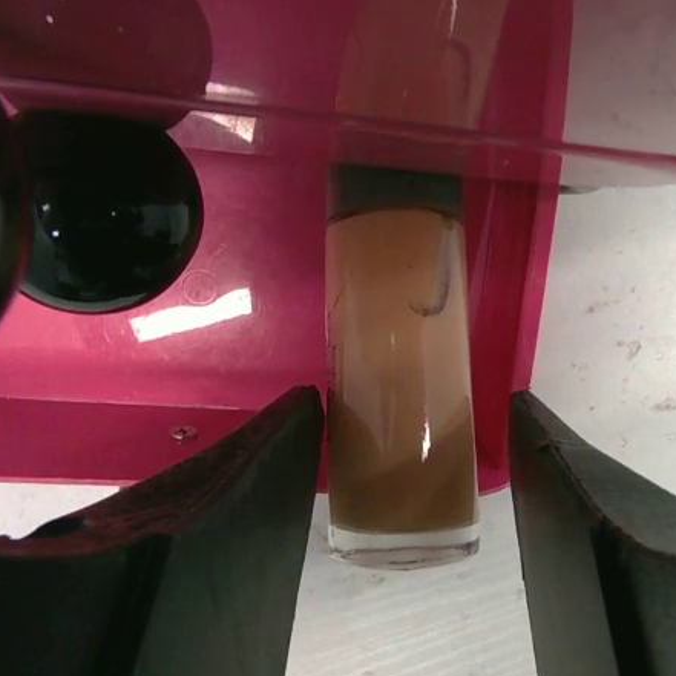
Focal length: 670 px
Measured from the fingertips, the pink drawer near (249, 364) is 6.4 centimetres away.
